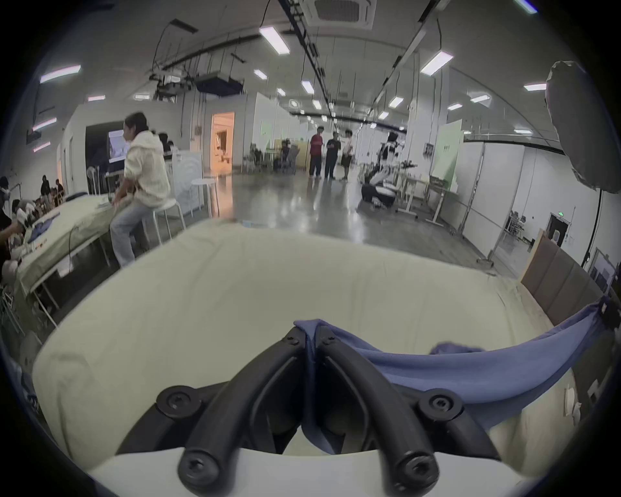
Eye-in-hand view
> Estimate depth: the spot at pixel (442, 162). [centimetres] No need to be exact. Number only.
287
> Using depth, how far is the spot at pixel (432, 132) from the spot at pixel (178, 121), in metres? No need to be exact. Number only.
8.77
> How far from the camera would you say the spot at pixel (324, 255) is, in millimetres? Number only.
673
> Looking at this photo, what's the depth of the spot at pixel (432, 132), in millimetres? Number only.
3975
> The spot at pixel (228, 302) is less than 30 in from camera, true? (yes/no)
Yes
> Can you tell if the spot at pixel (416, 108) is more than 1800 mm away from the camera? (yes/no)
Yes
